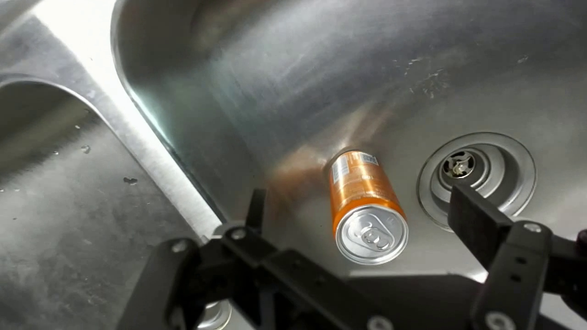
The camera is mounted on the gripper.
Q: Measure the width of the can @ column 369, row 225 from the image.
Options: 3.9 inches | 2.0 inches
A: 2.0 inches
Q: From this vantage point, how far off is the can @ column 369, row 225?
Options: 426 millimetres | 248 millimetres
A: 248 millimetres
